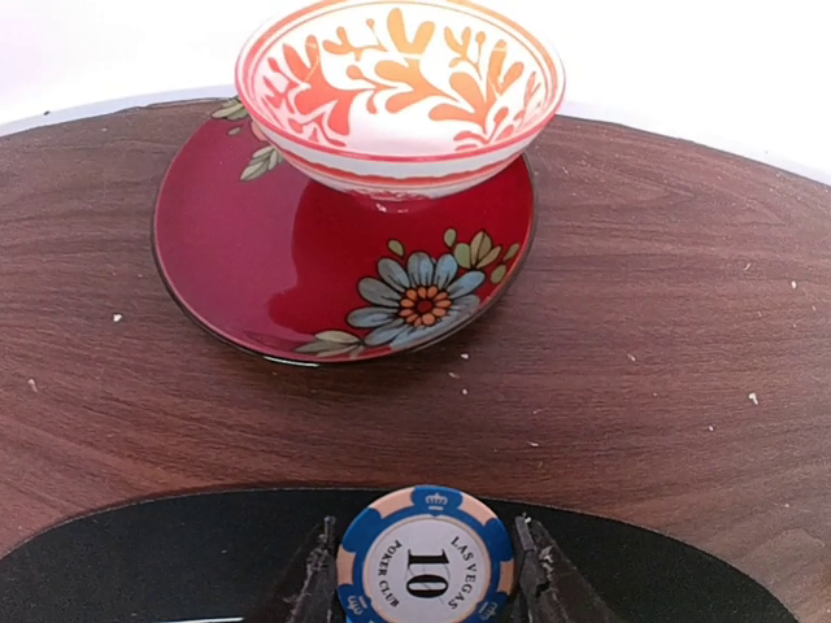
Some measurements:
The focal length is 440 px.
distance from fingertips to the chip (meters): 0.011
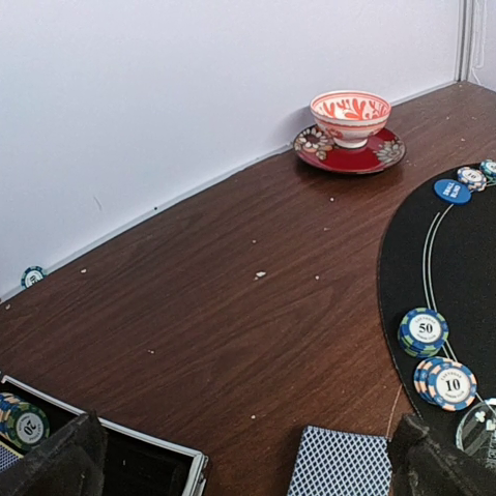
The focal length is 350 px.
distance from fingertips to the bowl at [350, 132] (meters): 0.420
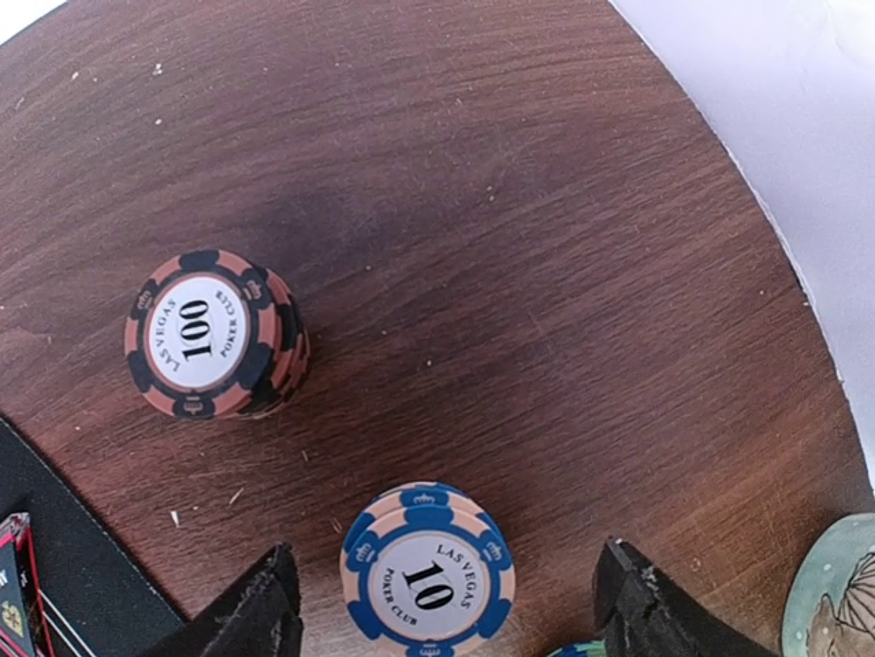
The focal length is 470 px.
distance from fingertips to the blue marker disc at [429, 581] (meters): 0.006
